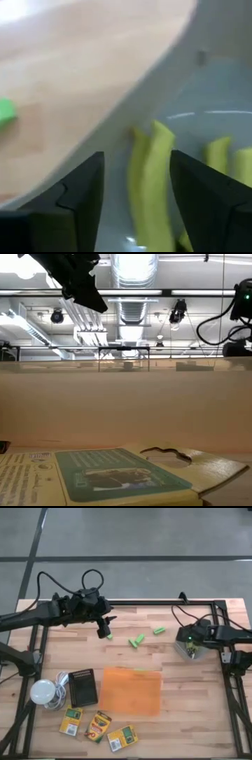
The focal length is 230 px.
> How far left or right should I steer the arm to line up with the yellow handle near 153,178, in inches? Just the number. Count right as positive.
0.3
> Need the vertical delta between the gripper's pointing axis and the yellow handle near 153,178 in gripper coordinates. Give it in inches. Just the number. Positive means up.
-0.6
